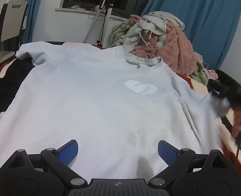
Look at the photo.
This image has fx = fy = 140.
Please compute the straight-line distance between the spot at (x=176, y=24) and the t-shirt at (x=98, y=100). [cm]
127.3
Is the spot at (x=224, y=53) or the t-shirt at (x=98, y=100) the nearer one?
t-shirt at (x=98, y=100)
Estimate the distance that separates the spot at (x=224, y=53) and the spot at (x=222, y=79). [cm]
48.7
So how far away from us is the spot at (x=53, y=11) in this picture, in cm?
130.8
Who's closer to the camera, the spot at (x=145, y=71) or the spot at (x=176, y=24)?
spot at (x=145, y=71)
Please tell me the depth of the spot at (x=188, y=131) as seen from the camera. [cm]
27.4
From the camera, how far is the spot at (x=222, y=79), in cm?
152.8
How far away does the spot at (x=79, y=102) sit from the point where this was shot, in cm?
25.4
